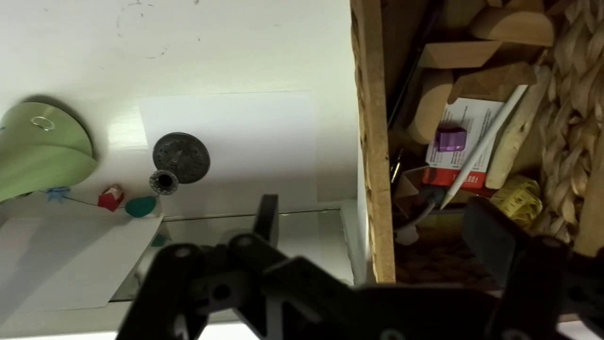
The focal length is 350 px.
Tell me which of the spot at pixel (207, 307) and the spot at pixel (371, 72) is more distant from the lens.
The spot at pixel (371, 72)
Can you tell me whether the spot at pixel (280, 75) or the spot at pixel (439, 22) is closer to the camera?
The spot at pixel (439, 22)
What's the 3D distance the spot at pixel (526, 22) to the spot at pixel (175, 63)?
444 millimeters
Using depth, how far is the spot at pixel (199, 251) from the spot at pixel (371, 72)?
151 millimeters
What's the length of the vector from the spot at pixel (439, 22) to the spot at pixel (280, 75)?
284 millimeters
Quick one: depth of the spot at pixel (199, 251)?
109 millimeters
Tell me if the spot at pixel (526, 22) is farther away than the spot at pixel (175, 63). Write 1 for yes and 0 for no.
0
